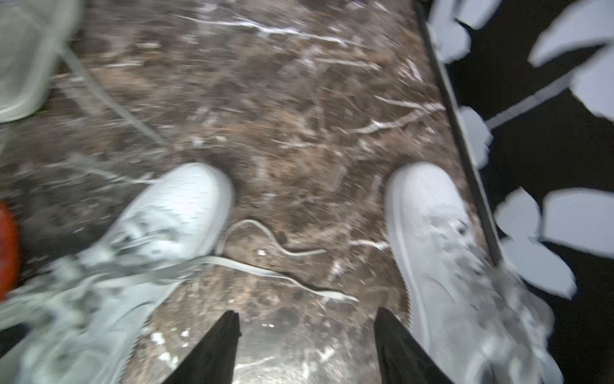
Query: from the fingertips, is the shoe at pixel 480,324 under 390 millimeters away
Answer yes or no.
Result: Yes
Query: Which way is the white sneaker at pixel 86,307 from the fingertips, left or right, and how far? [millimetres]
Result: Left by 156 millimeters
Query: After a 60 millimeters push forward along its pointing axis, is the end effector still shy of the white sneaker at pixel 86,307? Answer yes or no.
Result: No
